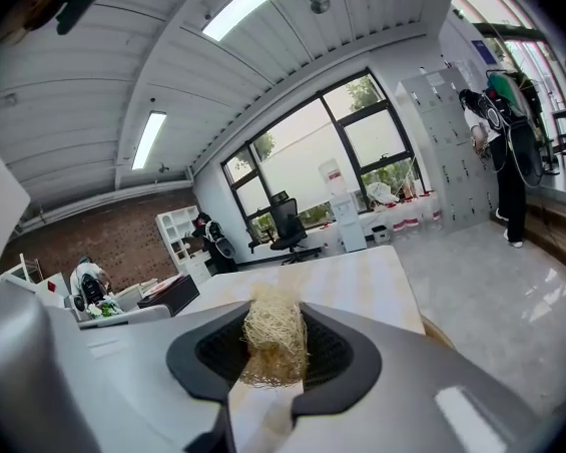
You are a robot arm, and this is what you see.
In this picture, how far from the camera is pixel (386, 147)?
Approx. 194.1 centimeters.
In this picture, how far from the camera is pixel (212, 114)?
Approx. 210.1 centimeters.
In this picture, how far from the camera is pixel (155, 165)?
Approx. 249.4 centimeters.
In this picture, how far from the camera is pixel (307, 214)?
Approx. 290.1 centimeters.
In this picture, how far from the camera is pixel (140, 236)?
Approx. 242.2 centimeters.
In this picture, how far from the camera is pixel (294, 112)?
Approx. 239.3 centimeters.
